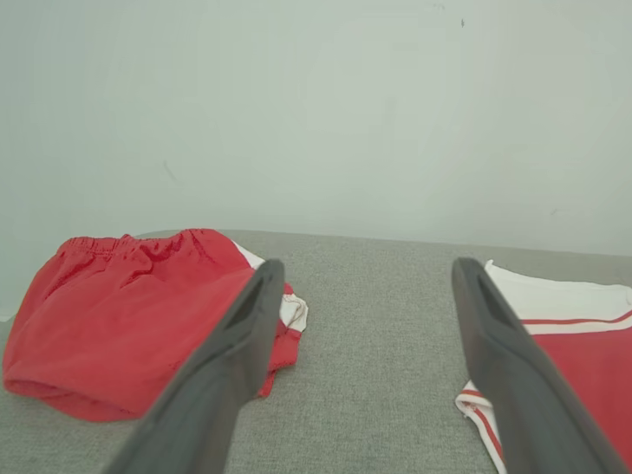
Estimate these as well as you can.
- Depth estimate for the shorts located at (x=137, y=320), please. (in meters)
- I'd estimate 0.285 m.
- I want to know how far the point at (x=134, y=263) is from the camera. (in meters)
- The depth is 0.373 m.
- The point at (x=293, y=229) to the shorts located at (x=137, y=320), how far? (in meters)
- Roughly 0.386 m.
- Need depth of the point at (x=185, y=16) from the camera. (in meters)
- Roughly 0.566 m.
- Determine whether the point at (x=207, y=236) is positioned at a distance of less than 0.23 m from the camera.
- no
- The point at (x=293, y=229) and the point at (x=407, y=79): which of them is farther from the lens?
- The point at (x=293, y=229) sits farther back.
